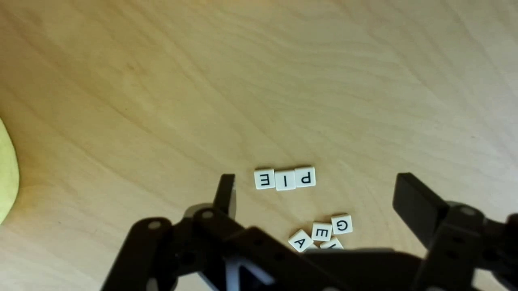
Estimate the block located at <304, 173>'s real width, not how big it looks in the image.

approx. 1.9 centimetres

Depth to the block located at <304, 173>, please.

approx. 27.5 centimetres

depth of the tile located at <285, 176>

approx. 27.6 centimetres

